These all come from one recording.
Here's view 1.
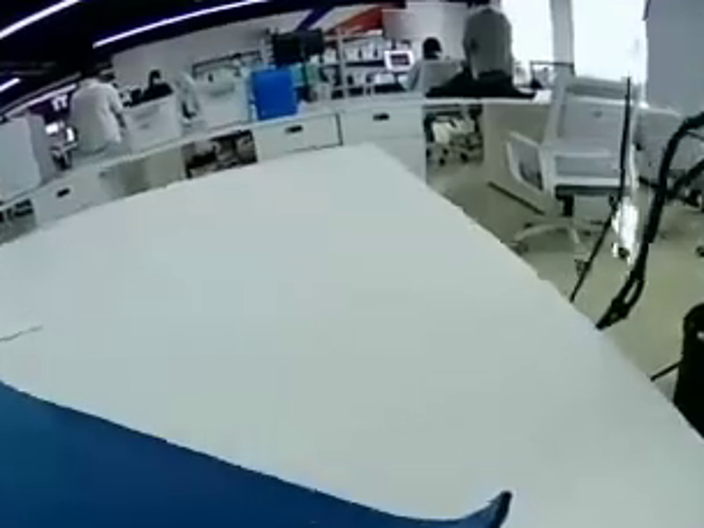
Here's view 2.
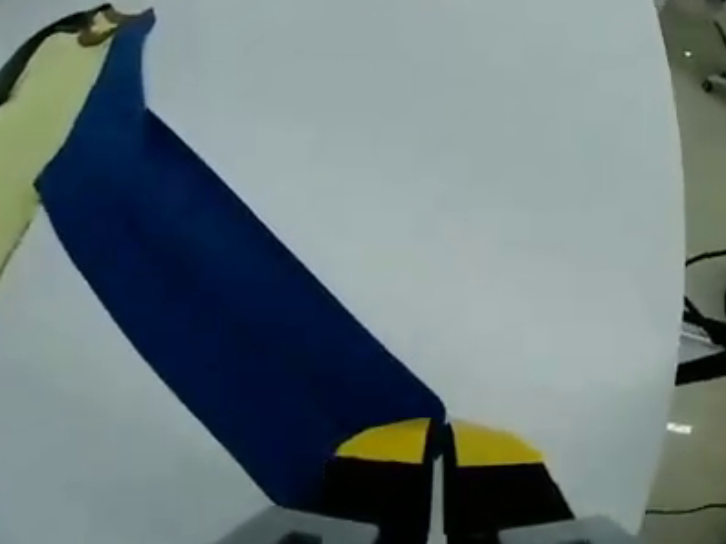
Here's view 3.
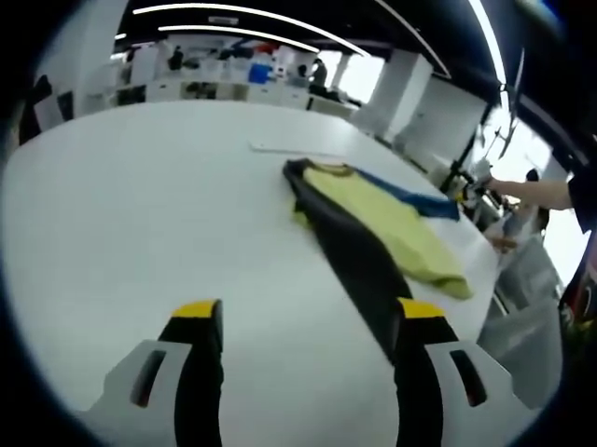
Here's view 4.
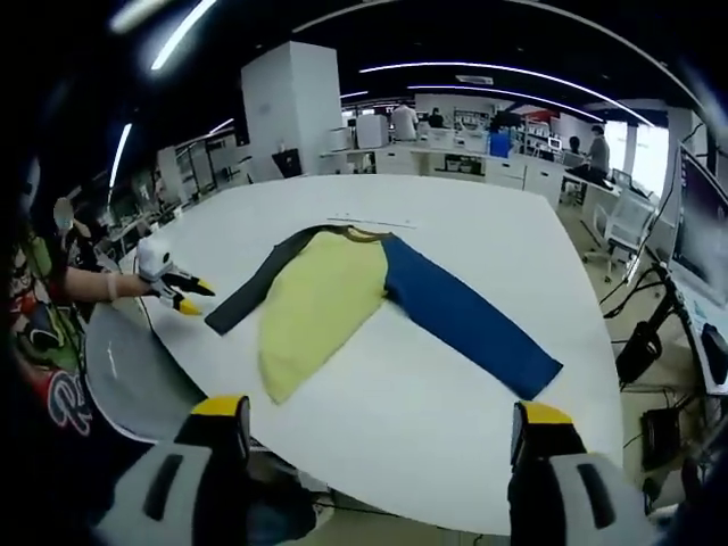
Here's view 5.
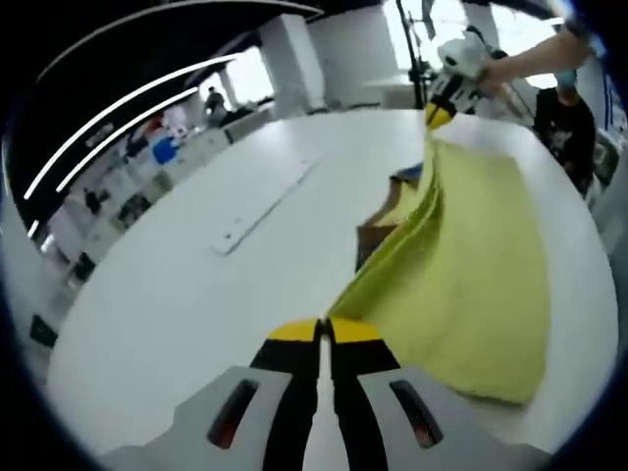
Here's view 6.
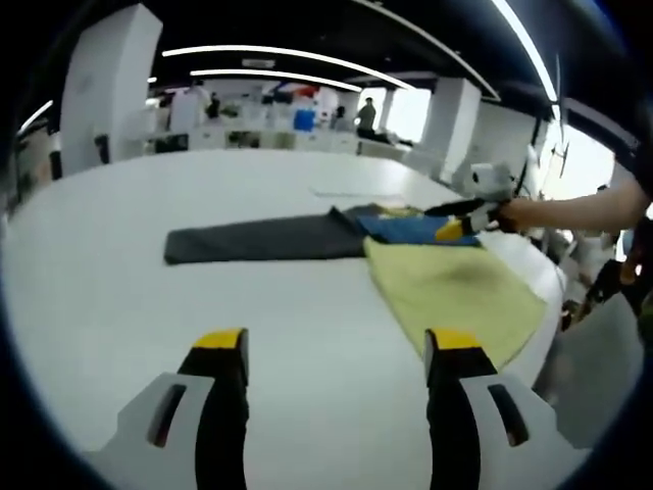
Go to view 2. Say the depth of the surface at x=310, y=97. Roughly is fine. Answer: Around 0.2 m.
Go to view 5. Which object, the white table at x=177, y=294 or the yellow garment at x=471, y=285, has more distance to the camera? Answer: That's the white table.
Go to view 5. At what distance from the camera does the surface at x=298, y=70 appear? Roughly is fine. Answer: It's about 3.1 m away.
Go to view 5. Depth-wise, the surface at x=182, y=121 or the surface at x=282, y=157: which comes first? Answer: The surface at x=282, y=157 is the nearer one.
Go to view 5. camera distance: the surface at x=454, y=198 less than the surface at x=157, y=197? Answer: Yes
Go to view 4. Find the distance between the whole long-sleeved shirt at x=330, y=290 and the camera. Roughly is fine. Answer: Roughly 0.4 m.
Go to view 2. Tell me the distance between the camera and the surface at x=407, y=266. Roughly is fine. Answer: 0.2 m.
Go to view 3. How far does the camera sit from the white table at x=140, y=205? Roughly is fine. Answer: 0.2 m, roughly.
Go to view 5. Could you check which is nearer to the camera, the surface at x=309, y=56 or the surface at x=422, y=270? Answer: The surface at x=422, y=270, it seems.
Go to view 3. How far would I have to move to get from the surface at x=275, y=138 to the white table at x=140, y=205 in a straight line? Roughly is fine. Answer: It comes to 0.4 m.
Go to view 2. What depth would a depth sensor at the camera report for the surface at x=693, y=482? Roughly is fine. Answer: 0.7 m, roughly.
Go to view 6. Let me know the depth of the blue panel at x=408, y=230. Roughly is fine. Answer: The camera is 0.4 m from the blue panel at x=408, y=230.
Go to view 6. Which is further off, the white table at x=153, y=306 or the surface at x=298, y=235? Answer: Probably the surface at x=298, y=235.
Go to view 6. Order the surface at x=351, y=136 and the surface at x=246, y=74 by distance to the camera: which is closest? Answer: It looks like the surface at x=351, y=136 is nearer.
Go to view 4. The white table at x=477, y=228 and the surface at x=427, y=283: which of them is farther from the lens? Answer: The white table at x=477, y=228 is farther.
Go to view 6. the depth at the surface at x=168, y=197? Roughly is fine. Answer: About 0.4 m.
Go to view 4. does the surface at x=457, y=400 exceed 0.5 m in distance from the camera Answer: No
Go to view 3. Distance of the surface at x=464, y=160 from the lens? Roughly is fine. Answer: Estimated at 0.8 m.
